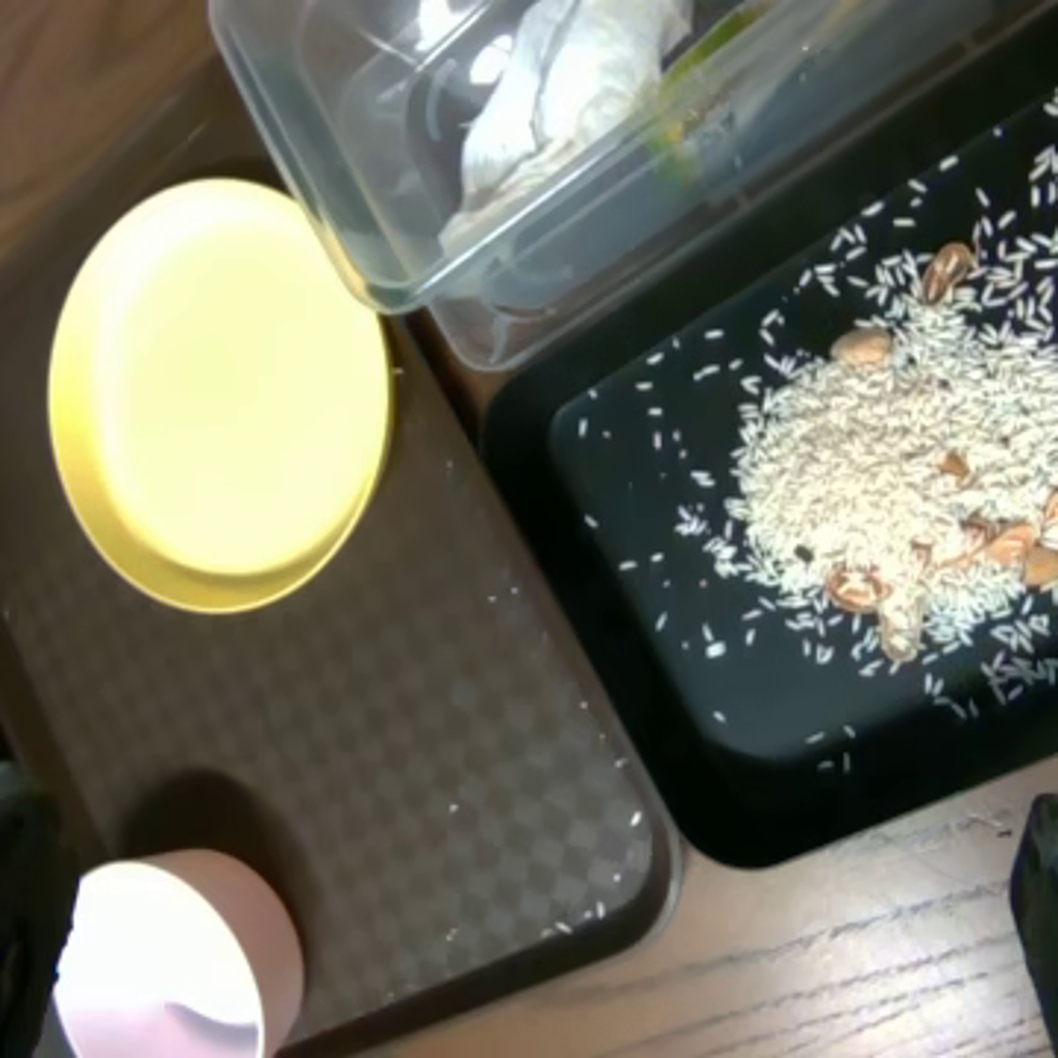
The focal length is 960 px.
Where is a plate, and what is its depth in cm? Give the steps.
Location: (218, 348)
Edge pixels: (103, 240), (324, 562)
Size in pixels = sqrt((324 - 103)^2 + (562 - 240)^2) = 391 px
Actual size: about 17.8 cm
Depth = focal length * actual size / size in pixels = 960 * 17.8 / 391 = 43.7 cm
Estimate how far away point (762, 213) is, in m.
0.330
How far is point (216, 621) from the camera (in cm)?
44.0
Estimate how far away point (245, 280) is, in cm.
41.7
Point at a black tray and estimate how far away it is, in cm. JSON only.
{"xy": [771, 792], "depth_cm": 34.6}
